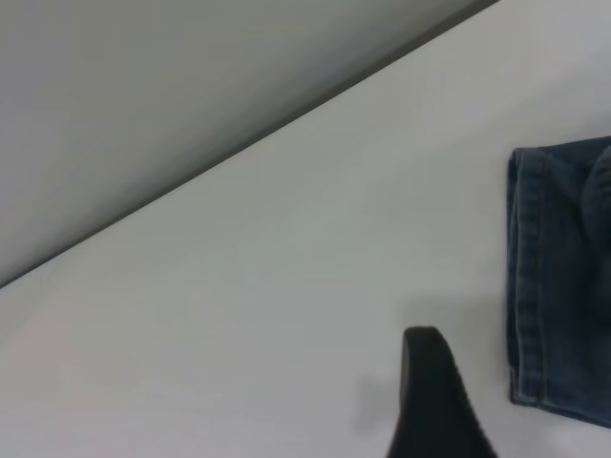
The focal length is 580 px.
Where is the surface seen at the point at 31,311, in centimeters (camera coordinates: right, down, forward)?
(-26.1, 7.1, 55.0)

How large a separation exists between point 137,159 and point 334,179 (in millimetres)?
188

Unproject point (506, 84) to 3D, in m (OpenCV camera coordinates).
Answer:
(0.154, -0.121, 0.469)

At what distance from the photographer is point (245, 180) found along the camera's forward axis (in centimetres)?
52.4

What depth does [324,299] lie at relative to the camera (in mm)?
462

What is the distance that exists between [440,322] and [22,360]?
0.374m

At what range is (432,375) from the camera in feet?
0.338

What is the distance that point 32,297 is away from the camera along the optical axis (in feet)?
1.823

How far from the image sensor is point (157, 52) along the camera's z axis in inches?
17.15

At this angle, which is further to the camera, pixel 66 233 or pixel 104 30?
pixel 66 233

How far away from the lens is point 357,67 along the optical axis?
22.78 inches

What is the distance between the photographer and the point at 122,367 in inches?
19.61

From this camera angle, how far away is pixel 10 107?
1.375 ft

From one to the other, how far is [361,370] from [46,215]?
1.079ft

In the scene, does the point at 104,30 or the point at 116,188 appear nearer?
the point at 104,30

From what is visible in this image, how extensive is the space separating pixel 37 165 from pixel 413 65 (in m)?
0.326
